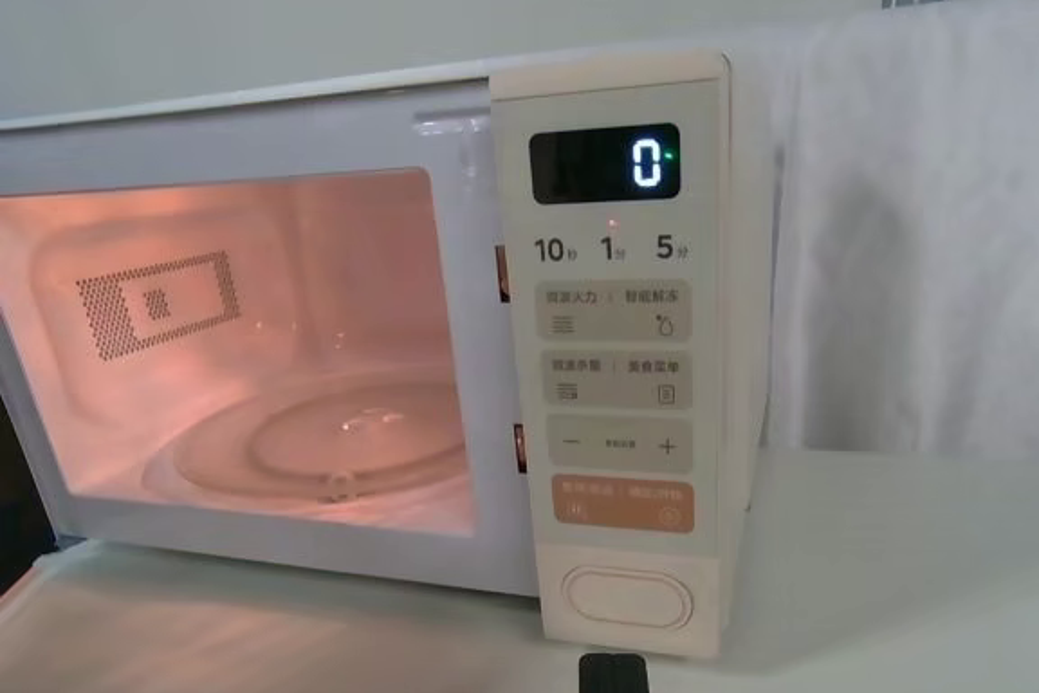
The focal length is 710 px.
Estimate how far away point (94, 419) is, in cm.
44.9
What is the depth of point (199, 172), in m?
0.289
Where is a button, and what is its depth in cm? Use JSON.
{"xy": [626, 598], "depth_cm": 30.8}
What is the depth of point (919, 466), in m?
0.495
